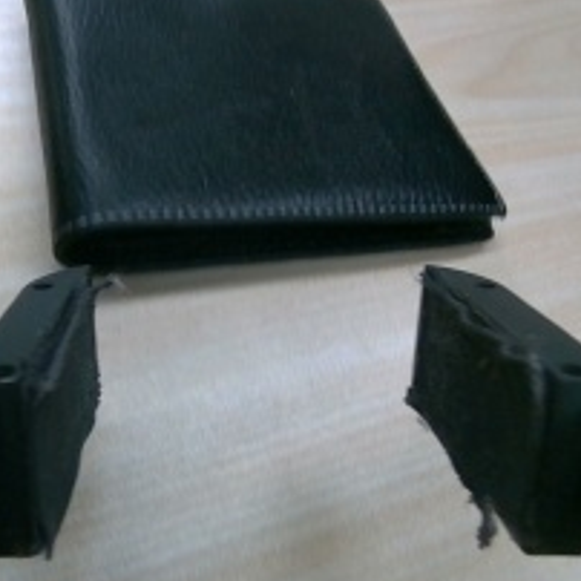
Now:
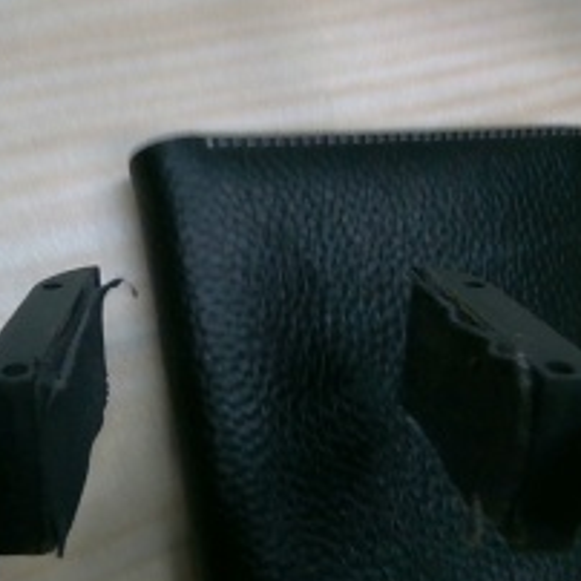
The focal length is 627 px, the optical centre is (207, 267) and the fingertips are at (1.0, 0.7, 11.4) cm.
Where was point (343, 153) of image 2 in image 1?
out of view
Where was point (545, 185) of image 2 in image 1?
[343, 26]
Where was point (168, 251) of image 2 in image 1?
[50, 48]
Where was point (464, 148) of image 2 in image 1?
out of view
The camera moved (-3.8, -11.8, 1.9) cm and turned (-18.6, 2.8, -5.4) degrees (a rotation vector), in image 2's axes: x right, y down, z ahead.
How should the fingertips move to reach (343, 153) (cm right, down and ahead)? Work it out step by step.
In image 1: out of view, so can't triangulate
Depth by eye ≈ 14.0 cm
Right of the camera = (x - centre x) * depth / focal length = (343 - 207) * 14.0 / 627 = 3.0 cm
Down from the camera = (y - centre y) * depth / focal length = (153 - 267) * 14.0 / 627 = -2.5 cm
From the fingertips = (right, down, depth) - fingertips = (3.0, -2.5, 14.0) - (1.0, 0.7, 11.4) = (2.0, -3.2, 2.6) cm
If I closed now, would that point be between the fingertips? no
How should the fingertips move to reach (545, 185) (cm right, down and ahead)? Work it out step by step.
In image 1: (343, 26)
Lens distortion: small
Corrected for the turn = (343, 26) rotated by (18.6, -2.8, 5.4) degrees = (373, -230)
Parallax in y = -230 - 185 = -415 px
Pixels from centre = -230 - 267 = -497 px
Depth = (focal length * move down - pixels from centre * move ahead) / parallax = (627 * (-11.8) - (-497) * 1.9) / (-415) = (-7398.6 - (-944.3)) / (-415) = -6454.3 / (-415) = 15.6 cm
Right of the camera = (x - centre x) * depth / focal length = (545 - 207) * 15.6 / 627 = 8.4 cm
Down from the camera = (y - centre y) * depth / focal length = (185 - 267) * 15.6 / 627 = -2.0 cm
From the fingertips = (right, down, depth) - fingertips = (8.4, -2.0, 15.6) - (1.0, 0.7, 11.4) = (7.4, -2.7, 4.2) cm
If I closed now, would that point be between the fingertips? no
